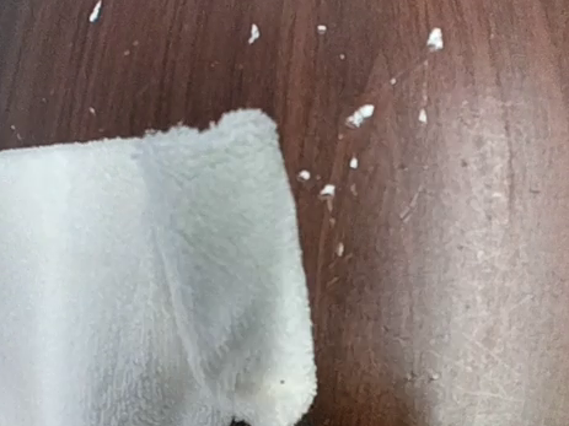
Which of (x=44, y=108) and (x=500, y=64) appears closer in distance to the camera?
(x=500, y=64)

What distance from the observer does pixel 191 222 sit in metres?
0.105

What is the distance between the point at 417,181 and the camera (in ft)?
0.337

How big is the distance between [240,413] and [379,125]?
0.082 metres

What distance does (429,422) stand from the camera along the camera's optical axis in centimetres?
9.4

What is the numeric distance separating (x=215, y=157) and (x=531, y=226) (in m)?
0.086

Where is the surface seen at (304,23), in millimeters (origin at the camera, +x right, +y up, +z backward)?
(6, 56, -114)

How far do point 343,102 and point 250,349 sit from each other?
69 mm

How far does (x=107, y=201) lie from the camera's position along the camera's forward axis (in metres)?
0.111

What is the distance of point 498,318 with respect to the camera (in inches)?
3.72

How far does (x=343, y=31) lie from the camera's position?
111 mm

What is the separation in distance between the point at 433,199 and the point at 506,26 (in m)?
0.060

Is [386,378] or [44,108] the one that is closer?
[386,378]

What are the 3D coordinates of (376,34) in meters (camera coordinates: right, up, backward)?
(0.027, 0.051, -0.109)

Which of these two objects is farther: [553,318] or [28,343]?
[28,343]

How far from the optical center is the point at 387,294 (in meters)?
0.100

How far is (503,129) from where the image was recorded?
100 mm

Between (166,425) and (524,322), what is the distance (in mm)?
99

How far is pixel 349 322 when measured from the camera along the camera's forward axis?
0.101 metres

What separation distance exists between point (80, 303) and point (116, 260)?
0.019m

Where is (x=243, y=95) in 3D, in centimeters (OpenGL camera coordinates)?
(-1.1, 3.3, -11.3)
